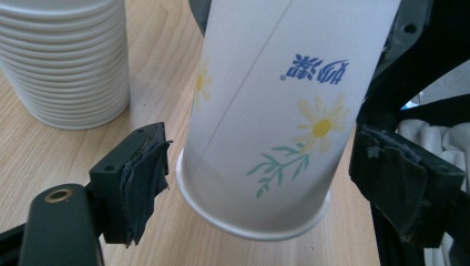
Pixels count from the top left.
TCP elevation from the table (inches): 3
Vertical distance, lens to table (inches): 7
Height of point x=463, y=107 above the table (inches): 1
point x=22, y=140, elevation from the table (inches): 0
